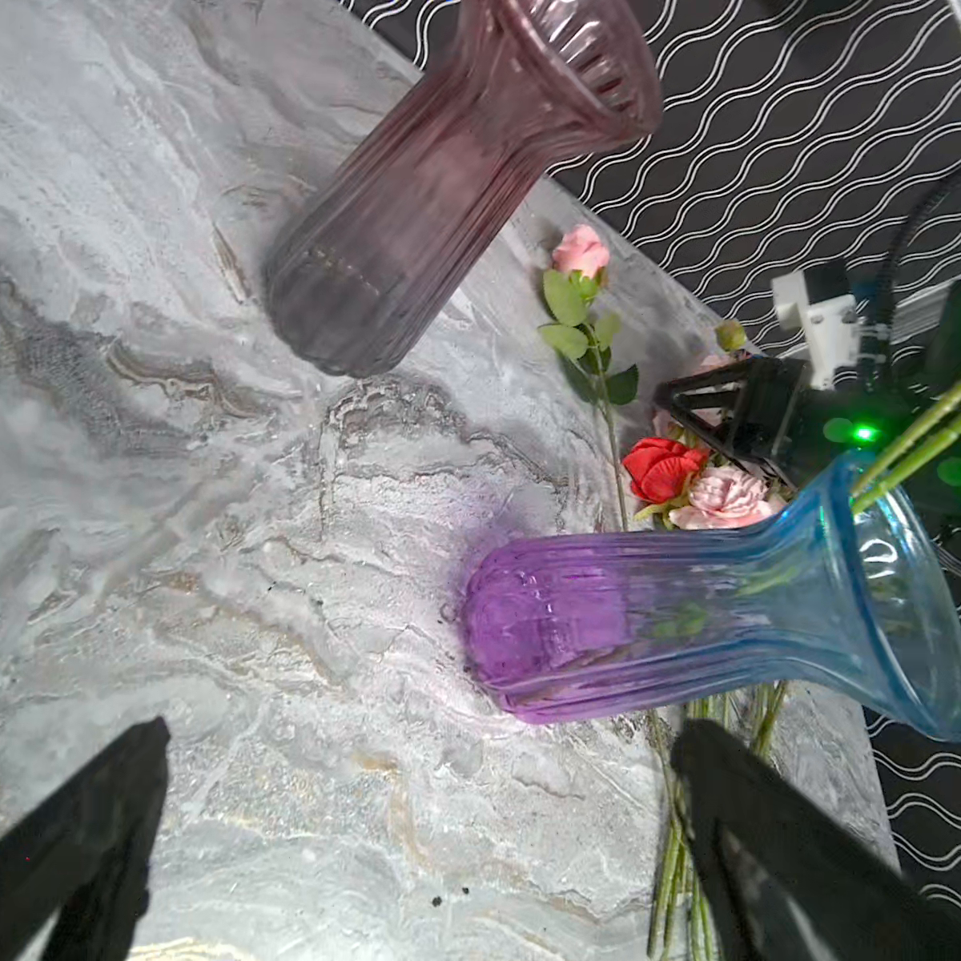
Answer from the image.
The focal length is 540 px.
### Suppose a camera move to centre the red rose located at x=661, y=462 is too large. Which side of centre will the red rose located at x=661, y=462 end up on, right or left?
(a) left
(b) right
(a)

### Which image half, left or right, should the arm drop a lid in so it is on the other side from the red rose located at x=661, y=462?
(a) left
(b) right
(a)

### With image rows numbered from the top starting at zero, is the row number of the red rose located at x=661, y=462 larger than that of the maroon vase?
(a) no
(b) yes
(b)

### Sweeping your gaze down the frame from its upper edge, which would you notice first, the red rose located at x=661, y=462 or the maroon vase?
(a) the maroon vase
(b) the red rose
(a)

